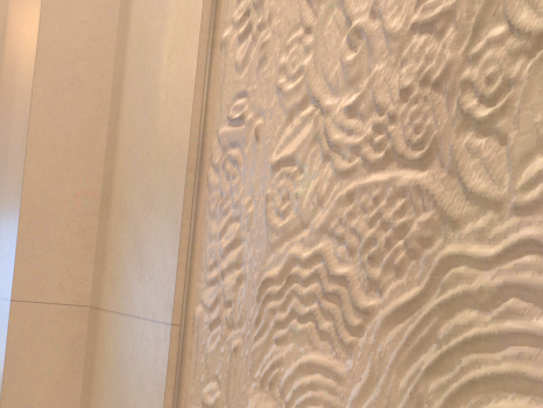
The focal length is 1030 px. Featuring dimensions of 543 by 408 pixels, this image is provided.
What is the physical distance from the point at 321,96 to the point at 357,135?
0.36ft

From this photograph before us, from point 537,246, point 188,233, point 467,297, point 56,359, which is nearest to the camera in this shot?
point 537,246

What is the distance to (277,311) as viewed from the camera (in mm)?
1307

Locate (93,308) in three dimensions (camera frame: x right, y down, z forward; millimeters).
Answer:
(-331, 194, 1909)

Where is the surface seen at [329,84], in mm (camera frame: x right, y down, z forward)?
(70, -145, 1269)

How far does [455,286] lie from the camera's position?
3.26 ft

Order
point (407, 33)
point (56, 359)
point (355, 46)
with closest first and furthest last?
1. point (407, 33)
2. point (355, 46)
3. point (56, 359)

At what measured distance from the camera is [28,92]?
1.92 m

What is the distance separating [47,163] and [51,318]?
287mm

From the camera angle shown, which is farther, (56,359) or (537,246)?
(56,359)

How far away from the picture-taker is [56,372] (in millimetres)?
1900

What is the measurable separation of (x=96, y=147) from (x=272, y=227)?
27.7 inches

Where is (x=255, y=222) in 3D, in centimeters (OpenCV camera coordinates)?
(-2, 2, 140)

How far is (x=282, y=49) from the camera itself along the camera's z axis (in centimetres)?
139

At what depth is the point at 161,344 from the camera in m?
1.58

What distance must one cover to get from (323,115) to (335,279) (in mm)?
209

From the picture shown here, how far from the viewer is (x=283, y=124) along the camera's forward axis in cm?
136

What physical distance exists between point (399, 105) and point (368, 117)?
2.5 inches

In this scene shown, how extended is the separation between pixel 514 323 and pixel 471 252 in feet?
0.30

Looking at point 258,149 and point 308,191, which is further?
point 258,149

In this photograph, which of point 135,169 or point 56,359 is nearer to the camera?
point 135,169

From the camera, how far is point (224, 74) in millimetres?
1551

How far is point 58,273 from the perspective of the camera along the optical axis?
1908 millimetres
